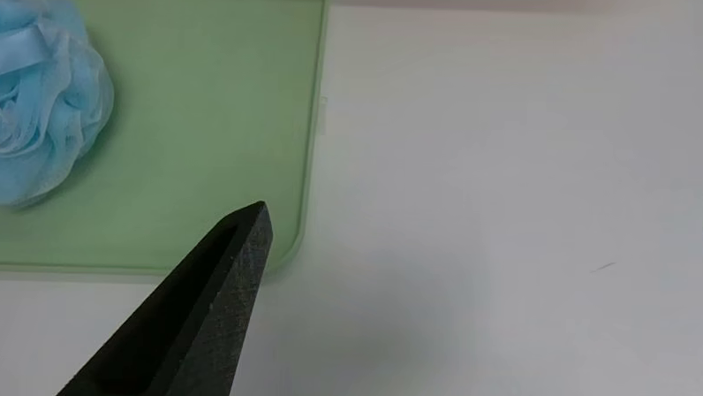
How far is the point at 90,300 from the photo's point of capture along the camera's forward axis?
385mm

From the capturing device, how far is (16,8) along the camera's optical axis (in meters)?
0.355

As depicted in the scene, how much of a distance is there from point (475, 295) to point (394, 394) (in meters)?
0.079

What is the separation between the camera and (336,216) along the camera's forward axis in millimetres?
389

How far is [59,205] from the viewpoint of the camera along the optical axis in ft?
1.356

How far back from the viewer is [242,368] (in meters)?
0.355

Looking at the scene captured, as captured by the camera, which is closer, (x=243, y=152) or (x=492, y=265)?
(x=492, y=265)

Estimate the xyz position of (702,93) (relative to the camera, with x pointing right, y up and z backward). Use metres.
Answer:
(0.257, 0.078, -0.393)

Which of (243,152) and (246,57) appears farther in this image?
(246,57)

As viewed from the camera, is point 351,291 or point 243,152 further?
point 243,152

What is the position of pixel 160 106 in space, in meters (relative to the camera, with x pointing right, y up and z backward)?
(-0.132, 0.063, -0.436)

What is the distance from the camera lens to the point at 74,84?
359 mm

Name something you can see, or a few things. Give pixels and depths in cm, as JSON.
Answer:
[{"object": "green tray", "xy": [222, 100], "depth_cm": 43.3}]

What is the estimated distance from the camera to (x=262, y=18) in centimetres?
45.8

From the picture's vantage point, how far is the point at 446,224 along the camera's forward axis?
376 mm

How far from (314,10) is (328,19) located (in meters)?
0.012

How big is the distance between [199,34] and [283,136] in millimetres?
111

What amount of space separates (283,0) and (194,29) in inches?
2.72
